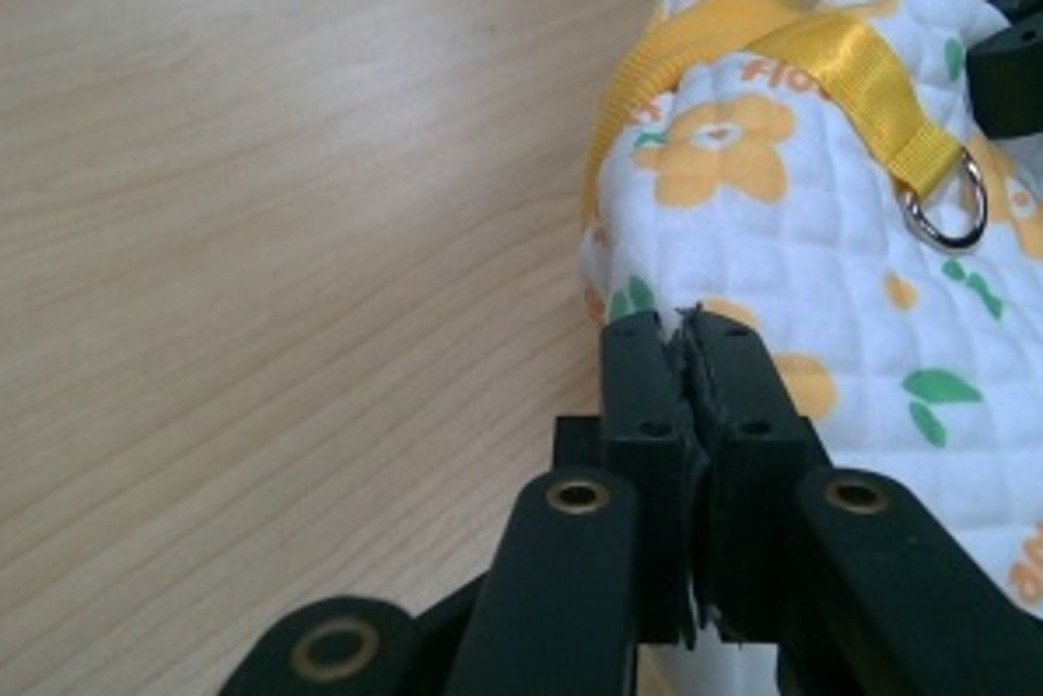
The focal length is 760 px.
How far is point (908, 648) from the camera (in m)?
0.050
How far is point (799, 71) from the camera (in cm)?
12.9
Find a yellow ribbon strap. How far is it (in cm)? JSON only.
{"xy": [827, 43], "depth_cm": 13.1}
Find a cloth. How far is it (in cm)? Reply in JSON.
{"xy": [995, 379], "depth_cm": 10.7}
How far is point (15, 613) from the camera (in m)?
0.160
